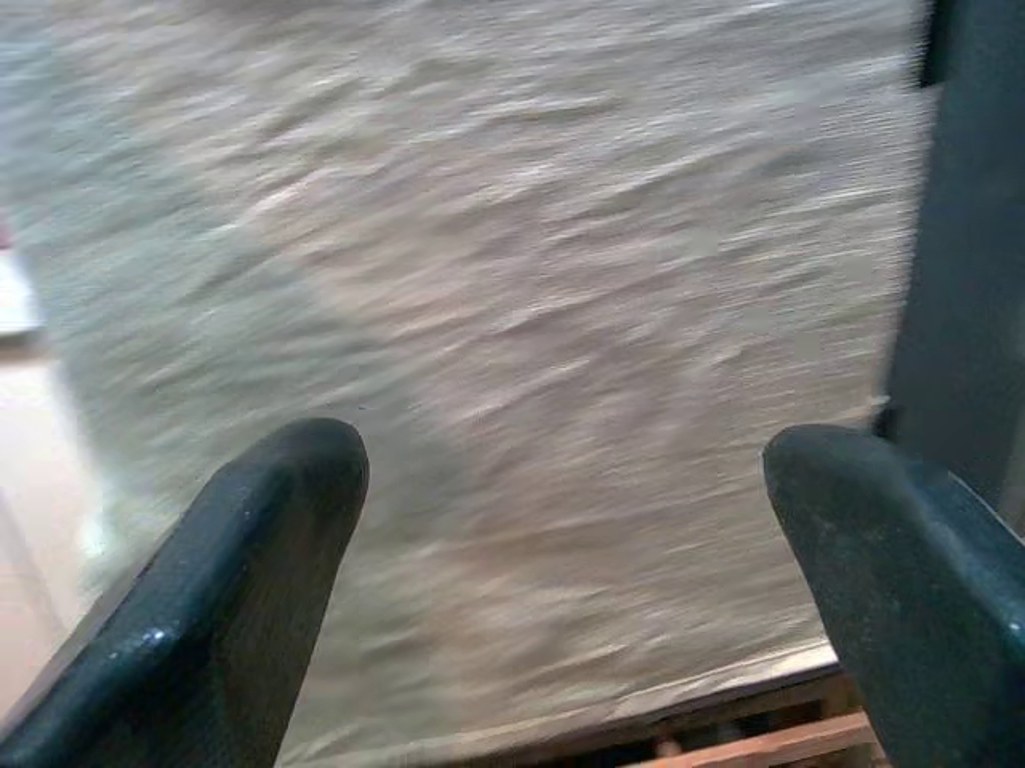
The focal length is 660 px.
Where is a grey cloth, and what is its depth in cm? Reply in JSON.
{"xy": [570, 247], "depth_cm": 21.7}
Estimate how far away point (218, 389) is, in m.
0.220
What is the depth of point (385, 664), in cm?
26.7
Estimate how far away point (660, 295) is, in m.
0.227
